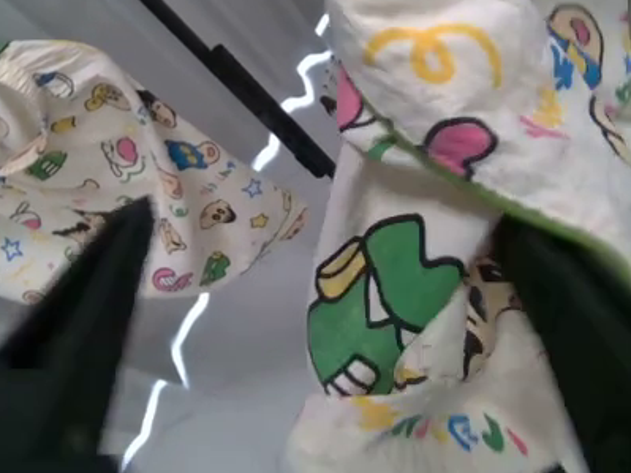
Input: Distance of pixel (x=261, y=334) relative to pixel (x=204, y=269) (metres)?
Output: 0.81 meters
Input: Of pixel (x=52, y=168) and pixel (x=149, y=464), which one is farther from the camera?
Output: pixel (x=149, y=464)
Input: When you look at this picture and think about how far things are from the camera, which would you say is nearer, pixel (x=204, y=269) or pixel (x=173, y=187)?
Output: pixel (x=173, y=187)
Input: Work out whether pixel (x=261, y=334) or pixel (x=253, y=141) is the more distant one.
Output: pixel (x=253, y=141)
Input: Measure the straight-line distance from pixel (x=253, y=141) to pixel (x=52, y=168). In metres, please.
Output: 1.21 meters
